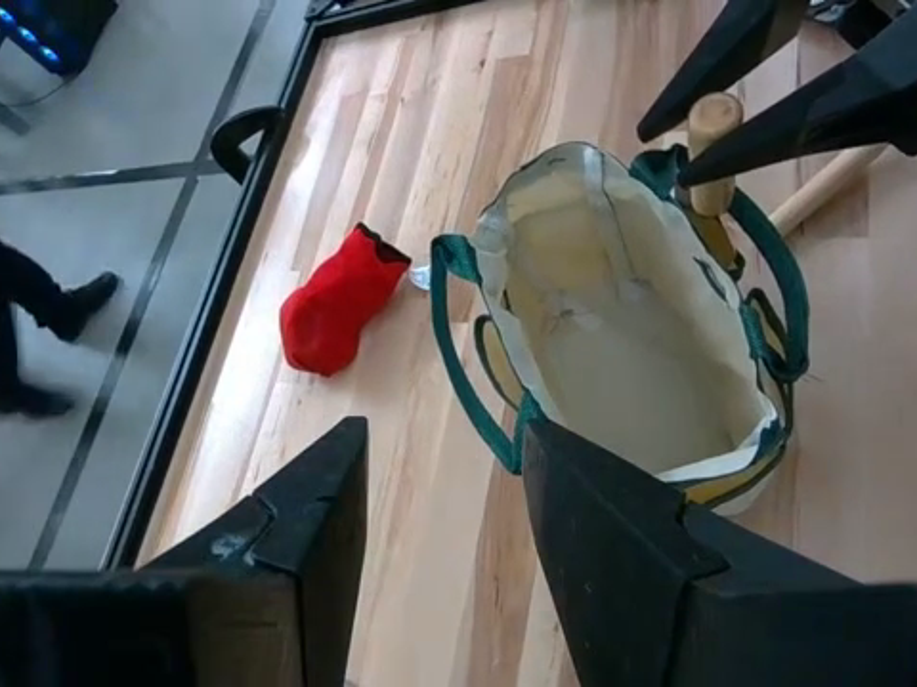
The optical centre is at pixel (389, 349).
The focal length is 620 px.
Could you estimate the x, y, z coordinates of the red glove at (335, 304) relative to the camera? I'd like them in millimetres, and the axes are x right, y up, z backward.

(-43, 37, -514)

Measured from the camera, what are the coordinates of the wooden handle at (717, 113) along x right, y up, z backward? Please use millimetres.

(107, 77, -200)

